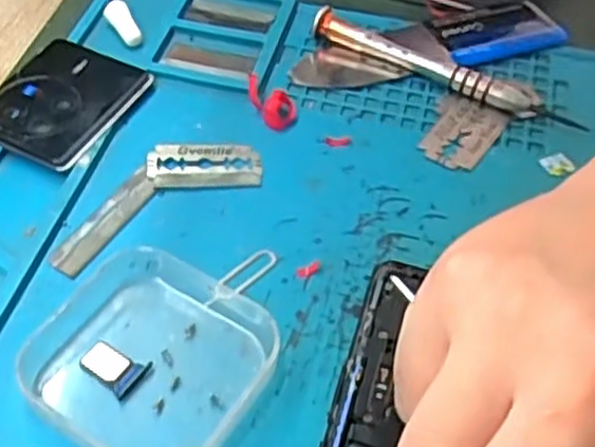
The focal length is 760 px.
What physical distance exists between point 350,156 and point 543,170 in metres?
0.07

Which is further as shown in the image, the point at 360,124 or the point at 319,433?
the point at 360,124

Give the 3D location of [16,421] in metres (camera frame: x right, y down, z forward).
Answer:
(-0.080, 0.057, 0.209)

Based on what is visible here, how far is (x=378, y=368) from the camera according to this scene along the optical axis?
227mm

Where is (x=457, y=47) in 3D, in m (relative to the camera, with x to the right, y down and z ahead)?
(0.067, -0.075, 0.336)

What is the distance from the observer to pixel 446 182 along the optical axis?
28.6cm

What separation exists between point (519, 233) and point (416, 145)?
109mm

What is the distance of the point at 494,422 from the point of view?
169 mm

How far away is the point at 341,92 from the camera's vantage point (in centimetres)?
31.5

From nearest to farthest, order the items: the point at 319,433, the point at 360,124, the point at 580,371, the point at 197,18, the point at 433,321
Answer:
the point at 580,371 < the point at 433,321 < the point at 319,433 < the point at 360,124 < the point at 197,18

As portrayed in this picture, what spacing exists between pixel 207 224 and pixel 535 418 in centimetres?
13.8

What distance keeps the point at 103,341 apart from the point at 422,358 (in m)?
0.10

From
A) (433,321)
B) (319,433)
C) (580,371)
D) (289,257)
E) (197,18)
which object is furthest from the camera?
(197,18)

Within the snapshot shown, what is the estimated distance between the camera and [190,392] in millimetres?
223

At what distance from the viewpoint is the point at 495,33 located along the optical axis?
340 millimetres

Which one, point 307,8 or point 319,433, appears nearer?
point 319,433

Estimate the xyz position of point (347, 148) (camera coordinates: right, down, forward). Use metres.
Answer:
(0.018, -0.028, 0.293)

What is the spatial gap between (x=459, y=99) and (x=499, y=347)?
0.16 metres

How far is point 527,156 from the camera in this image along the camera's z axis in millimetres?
297

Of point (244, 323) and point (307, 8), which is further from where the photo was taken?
point (307, 8)

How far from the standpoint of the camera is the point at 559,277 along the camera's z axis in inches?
6.82

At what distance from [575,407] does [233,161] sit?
0.532ft

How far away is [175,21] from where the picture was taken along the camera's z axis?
33.3 cm
